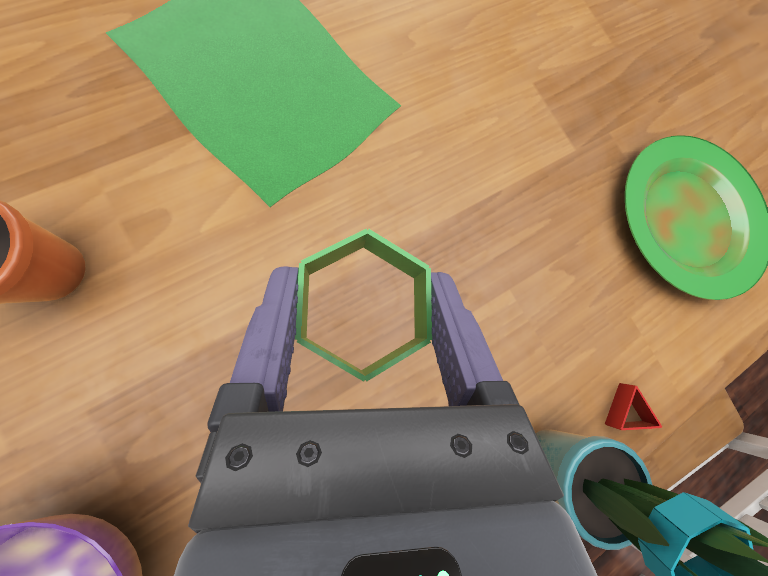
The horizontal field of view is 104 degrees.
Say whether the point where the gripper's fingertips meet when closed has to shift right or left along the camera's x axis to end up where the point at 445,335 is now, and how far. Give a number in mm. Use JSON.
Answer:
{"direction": "right", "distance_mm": 30}

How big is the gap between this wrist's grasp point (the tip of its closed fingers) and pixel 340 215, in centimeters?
22.2

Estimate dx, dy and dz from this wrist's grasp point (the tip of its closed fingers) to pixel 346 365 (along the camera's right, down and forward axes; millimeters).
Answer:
(-6, 30, -17)

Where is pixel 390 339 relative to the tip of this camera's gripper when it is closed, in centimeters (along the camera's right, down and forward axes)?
(1.5, 5.6, 19.1)

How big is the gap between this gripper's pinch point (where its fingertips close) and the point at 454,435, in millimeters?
76

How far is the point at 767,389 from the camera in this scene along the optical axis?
50.23 inches

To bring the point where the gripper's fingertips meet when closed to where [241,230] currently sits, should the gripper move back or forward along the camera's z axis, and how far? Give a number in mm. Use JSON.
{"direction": "forward", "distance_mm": 186}

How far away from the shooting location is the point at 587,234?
0.378 meters

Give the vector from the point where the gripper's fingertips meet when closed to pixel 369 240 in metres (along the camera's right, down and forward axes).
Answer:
(0.002, -0.019, -0.002)

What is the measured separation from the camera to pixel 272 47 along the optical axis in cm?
35.2

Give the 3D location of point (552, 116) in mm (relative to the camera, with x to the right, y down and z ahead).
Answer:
(221, -225, 398)

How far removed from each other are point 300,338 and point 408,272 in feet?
0.185

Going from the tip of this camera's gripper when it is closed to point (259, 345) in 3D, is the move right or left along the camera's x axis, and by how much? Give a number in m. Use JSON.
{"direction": "left", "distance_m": 0.028}

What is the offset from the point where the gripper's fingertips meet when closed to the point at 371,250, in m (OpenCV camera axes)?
(0.003, -0.016, 0.009)

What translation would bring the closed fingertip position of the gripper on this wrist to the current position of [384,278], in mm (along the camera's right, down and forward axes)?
(9, -9, 201)

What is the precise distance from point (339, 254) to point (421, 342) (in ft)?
0.166

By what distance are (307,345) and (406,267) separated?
54mm

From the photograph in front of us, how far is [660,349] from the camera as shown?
36.8 centimetres

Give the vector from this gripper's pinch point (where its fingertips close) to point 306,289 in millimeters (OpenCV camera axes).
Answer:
(-24, 2, -4)

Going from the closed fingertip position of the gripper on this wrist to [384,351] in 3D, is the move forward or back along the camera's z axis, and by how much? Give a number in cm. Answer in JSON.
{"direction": "forward", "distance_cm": 18.8}
